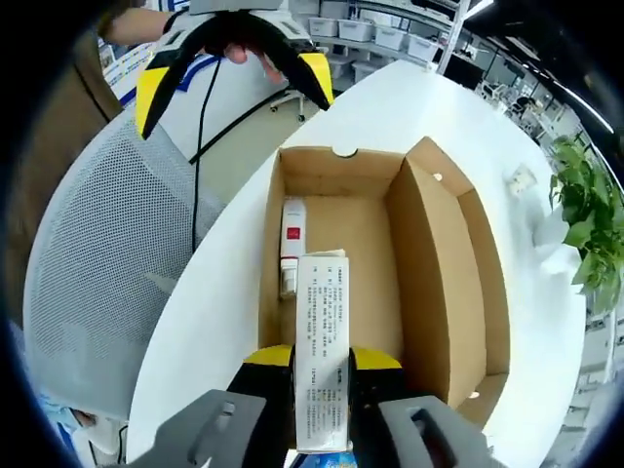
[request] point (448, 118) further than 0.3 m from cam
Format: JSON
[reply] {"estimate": true}
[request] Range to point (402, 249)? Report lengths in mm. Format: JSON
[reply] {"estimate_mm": 240}
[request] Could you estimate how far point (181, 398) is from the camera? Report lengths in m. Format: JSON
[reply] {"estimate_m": 0.169}
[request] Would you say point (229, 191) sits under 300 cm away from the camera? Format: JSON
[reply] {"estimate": true}
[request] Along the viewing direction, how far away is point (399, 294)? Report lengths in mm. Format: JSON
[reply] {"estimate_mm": 242}
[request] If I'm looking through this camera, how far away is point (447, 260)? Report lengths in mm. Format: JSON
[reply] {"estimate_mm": 180}
